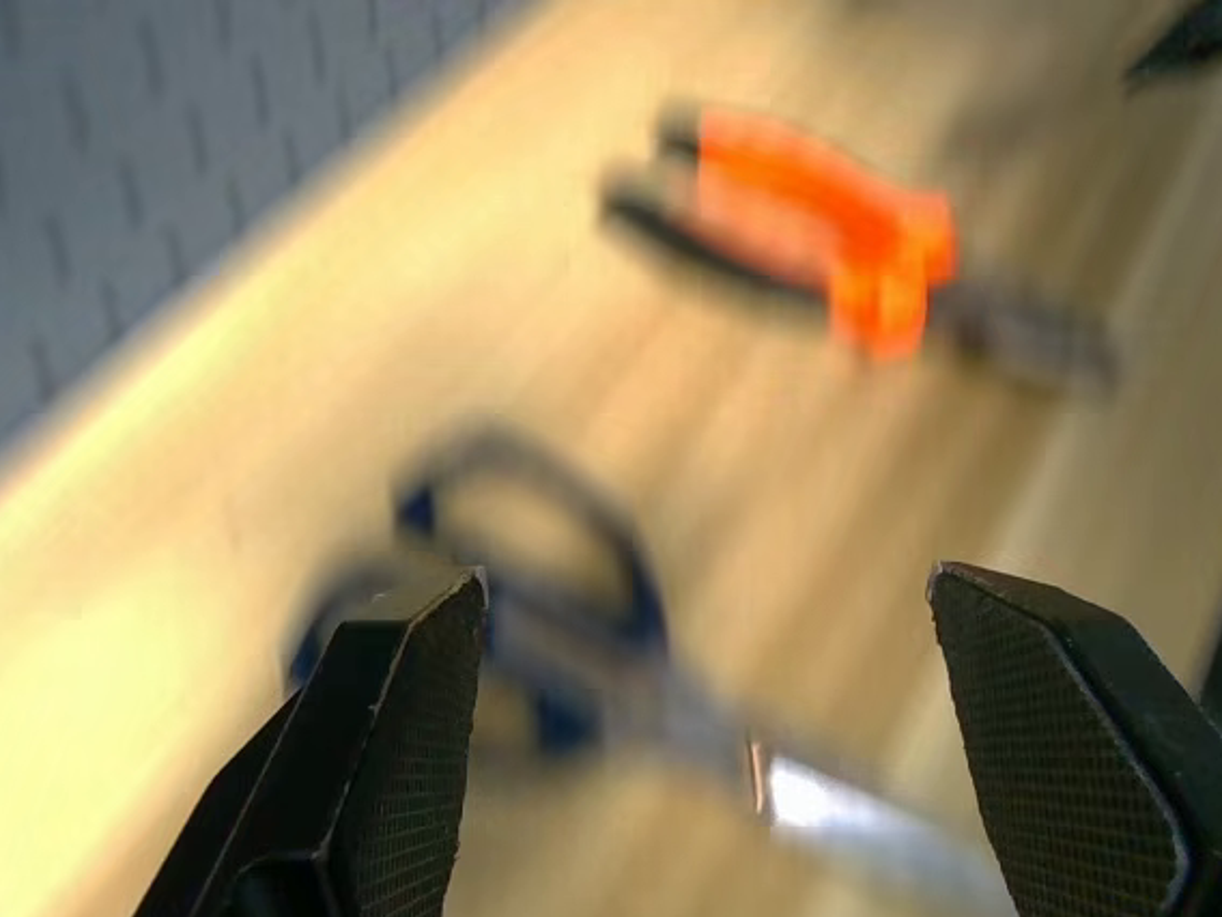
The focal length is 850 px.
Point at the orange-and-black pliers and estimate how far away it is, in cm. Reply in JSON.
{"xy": [749, 194], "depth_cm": 26.8}
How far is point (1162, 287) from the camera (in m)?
0.256
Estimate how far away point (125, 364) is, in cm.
24.9
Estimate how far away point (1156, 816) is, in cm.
6.1
